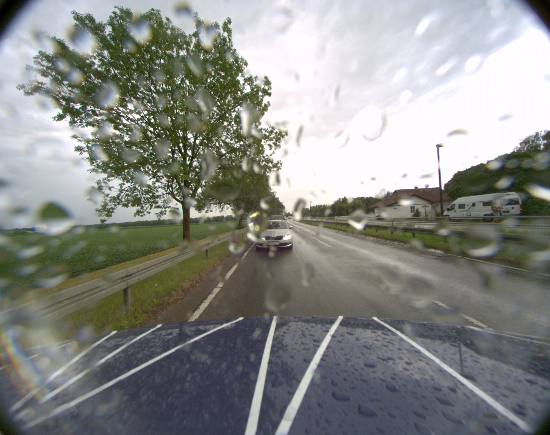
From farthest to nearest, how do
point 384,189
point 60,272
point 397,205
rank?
point 384,189 > point 397,205 > point 60,272

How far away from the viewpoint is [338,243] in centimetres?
1142

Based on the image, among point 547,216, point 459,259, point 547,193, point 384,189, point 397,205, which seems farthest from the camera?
point 384,189

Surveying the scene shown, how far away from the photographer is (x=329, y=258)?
7.37 meters

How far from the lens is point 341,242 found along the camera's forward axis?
11.8 metres

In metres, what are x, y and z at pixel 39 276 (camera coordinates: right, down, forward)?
(-13.07, 3.14, 10.68)

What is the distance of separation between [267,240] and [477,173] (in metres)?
26.6

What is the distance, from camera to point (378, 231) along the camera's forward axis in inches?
640

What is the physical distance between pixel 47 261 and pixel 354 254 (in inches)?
901

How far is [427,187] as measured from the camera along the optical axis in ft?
165

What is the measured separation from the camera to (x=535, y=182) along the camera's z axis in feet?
62.4

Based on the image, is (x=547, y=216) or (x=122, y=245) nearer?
(x=547, y=216)

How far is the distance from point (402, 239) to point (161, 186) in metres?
17.2

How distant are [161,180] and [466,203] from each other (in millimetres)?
28435

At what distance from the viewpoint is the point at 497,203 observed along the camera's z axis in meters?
17.0

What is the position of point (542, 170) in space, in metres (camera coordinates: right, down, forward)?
(24.89, -4.63, 18.06)

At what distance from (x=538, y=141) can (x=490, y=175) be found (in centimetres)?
3812

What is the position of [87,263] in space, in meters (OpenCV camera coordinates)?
(-13.45, 3.12, 13.79)

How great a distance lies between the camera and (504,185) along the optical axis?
19.4 m

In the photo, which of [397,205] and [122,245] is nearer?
[122,245]

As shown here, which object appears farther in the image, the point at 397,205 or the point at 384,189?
the point at 384,189

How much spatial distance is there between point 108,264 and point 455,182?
3617 cm

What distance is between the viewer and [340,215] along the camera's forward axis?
55315 millimetres
